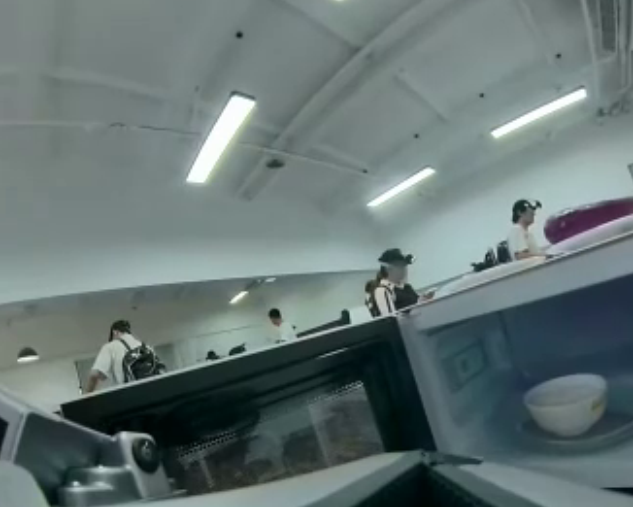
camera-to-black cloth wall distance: Black cloth wall not found
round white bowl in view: 1
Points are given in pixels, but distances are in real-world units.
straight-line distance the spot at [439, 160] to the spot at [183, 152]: 3.48 m
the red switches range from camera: Not in view
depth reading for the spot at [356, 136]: 3.95 m
